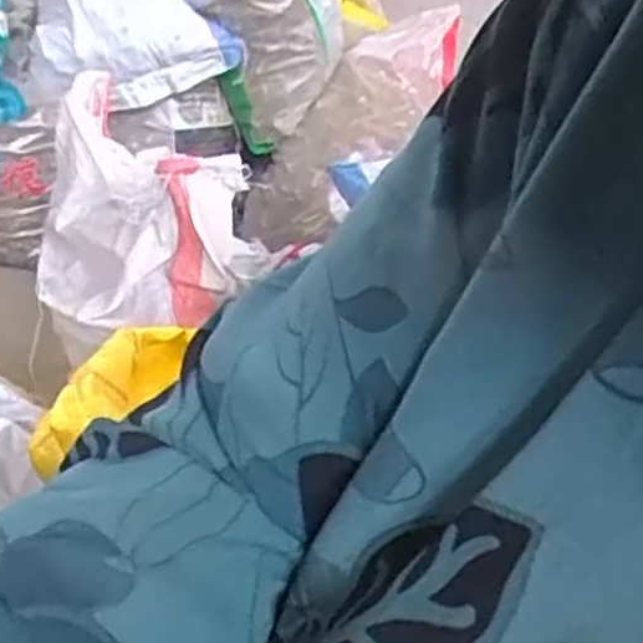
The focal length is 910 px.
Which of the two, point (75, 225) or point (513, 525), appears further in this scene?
point (75, 225)

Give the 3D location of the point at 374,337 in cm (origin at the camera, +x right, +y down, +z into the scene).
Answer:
(1.6, 0.5, 27.8)

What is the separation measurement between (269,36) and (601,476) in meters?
1.558

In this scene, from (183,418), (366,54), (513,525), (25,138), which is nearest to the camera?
(513,525)

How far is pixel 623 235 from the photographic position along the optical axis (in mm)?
227

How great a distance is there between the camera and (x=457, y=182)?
0.867 ft

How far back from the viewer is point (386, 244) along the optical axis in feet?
0.914

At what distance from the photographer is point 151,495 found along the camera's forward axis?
1.014 ft

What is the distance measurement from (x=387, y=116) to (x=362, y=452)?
5.036 feet

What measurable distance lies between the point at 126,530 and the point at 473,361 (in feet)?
0.440

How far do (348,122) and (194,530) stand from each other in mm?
1542

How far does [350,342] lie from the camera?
0.286 m

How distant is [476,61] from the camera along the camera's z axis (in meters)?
0.270

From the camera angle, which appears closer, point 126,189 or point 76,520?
point 76,520

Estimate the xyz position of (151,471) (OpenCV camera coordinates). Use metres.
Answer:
(-0.059, 0.052, 0.314)

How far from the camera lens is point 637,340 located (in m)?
0.214

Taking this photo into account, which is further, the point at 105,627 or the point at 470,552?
the point at 105,627

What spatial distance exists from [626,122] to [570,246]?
33 millimetres

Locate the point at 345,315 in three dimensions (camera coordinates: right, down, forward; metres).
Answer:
(0.007, -0.002, 0.289)

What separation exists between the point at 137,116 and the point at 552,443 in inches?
60.56

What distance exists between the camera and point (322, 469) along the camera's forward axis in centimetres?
30.3

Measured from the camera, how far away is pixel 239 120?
1.751 meters

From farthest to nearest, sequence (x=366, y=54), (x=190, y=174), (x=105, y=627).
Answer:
(x=366, y=54) → (x=190, y=174) → (x=105, y=627)
